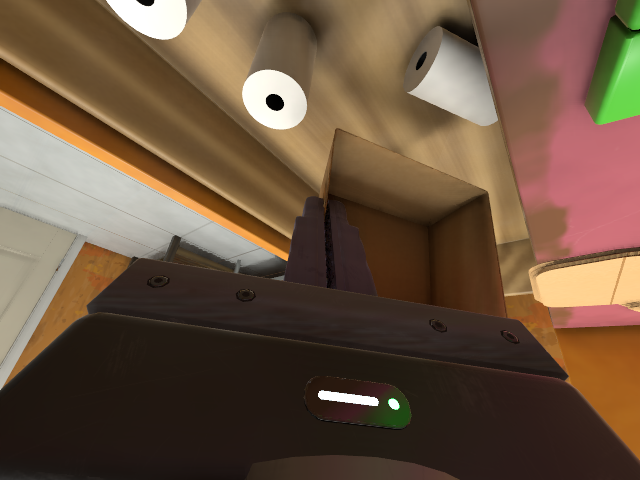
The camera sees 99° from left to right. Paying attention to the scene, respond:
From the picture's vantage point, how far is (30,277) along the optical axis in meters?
1.797

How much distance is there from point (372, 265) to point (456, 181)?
3.62 inches

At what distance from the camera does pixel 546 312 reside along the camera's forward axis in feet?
4.471

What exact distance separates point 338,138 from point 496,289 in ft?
0.495

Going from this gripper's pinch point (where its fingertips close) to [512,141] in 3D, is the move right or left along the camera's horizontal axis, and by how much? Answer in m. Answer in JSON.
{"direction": "right", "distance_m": 0.091}

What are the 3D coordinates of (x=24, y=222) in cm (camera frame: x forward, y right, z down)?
(183.6, -196.3, -11.6)

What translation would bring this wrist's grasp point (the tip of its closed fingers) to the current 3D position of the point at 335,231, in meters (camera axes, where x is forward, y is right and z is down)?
(-0.047, 0.006, 0.012)

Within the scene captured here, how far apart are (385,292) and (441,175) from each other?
9.9 centimetres

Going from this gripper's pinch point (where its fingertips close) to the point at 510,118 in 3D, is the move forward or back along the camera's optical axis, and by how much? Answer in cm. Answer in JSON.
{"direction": "back", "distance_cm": 6.3}

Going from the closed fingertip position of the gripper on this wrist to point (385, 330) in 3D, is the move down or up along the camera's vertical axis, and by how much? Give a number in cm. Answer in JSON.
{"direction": "down", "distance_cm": 3.9}

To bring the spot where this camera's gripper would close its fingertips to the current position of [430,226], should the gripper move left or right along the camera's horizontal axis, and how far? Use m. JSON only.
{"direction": "right", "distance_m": 0.101}

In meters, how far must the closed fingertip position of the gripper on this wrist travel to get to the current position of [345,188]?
0.051

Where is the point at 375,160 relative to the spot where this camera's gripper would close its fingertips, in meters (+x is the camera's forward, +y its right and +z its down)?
(0.017, 0.039, -0.041)

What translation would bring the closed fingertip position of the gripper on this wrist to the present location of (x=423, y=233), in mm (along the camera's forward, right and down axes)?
(70, 94, 11)

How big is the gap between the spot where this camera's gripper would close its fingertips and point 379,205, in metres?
0.075

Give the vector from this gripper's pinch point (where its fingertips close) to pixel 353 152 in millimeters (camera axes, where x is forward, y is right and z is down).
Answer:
(12, 22, -46)

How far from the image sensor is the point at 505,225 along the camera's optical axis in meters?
0.427

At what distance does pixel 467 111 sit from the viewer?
22.2cm

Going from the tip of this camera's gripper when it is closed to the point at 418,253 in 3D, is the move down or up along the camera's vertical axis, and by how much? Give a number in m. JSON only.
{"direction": "down", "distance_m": 0.028}

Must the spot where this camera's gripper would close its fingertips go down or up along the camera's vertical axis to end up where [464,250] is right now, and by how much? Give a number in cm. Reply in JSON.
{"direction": "down", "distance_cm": 2.5}
